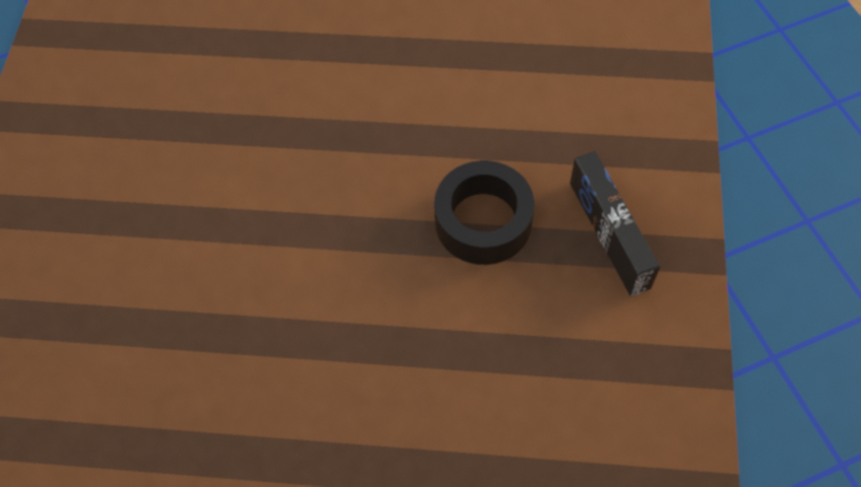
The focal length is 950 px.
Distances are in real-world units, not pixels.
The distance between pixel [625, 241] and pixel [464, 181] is 8.3 centimeters.
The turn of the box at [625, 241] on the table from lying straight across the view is 69°.
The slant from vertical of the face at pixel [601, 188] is 90°.
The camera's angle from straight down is 28°.
